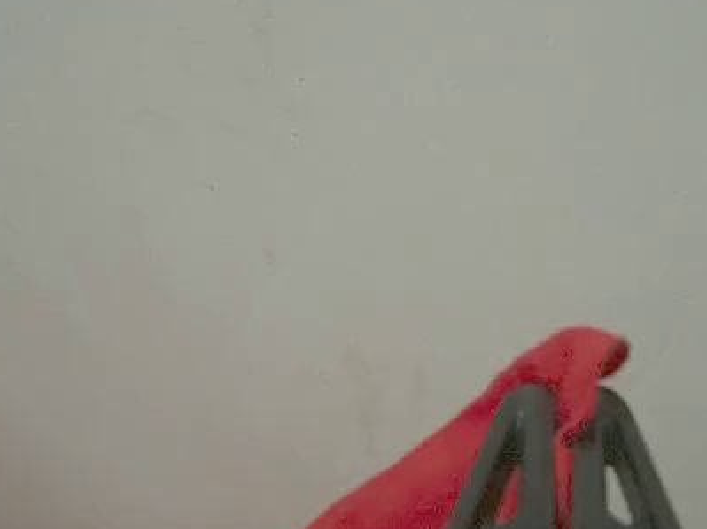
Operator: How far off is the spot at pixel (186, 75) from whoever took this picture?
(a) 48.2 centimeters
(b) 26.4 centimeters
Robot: (b) 26.4 centimeters
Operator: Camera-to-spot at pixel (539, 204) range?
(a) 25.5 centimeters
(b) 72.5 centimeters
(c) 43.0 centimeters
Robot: (a) 25.5 centimeters
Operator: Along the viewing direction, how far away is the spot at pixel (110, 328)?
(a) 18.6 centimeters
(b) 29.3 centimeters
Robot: (b) 29.3 centimeters
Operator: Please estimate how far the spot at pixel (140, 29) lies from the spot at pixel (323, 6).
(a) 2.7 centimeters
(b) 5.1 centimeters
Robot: (b) 5.1 centimeters
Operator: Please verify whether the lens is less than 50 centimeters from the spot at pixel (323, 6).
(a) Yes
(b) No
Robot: (a) Yes
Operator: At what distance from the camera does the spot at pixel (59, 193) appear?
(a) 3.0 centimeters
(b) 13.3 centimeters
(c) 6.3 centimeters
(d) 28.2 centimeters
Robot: (d) 28.2 centimeters
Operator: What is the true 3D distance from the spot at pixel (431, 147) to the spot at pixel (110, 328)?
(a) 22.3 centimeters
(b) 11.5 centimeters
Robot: (b) 11.5 centimeters
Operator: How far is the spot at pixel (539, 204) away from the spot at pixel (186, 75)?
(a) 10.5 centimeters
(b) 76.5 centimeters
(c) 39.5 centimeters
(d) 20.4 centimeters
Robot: (a) 10.5 centimeters
